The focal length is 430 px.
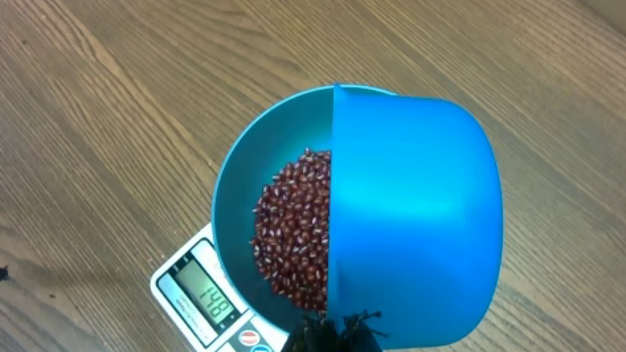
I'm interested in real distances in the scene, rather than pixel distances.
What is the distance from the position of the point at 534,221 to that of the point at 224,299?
26.5 centimetres

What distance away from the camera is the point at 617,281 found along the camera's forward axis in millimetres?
336

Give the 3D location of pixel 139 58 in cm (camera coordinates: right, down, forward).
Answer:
(-16.5, -11.2, 42.4)

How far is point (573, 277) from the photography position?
34.0cm

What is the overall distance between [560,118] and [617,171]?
0.067 meters

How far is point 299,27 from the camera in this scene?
16.61 inches

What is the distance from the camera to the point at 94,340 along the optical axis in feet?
1.163

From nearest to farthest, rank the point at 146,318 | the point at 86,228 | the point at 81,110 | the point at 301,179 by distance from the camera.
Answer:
the point at 301,179 < the point at 146,318 < the point at 86,228 < the point at 81,110

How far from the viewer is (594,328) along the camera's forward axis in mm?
327

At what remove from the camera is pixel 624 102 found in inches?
14.89

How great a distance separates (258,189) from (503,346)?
23.0 centimetres

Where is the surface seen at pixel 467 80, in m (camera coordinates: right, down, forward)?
(0.146, -0.090, 0.395)

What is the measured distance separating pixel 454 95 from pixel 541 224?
13.8 cm

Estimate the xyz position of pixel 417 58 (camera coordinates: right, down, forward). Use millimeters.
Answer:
(100, -112, 405)

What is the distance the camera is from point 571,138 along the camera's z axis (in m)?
0.373

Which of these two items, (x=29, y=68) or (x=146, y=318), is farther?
(x=29, y=68)

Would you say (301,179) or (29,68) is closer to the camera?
(301,179)

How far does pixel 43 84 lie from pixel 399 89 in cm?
33.6

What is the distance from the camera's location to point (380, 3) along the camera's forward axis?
0.424m

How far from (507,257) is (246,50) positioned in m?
0.302

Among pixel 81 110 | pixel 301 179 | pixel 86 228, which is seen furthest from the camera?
pixel 81 110

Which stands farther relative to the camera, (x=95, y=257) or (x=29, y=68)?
(x=29, y=68)

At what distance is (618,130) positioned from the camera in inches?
14.62
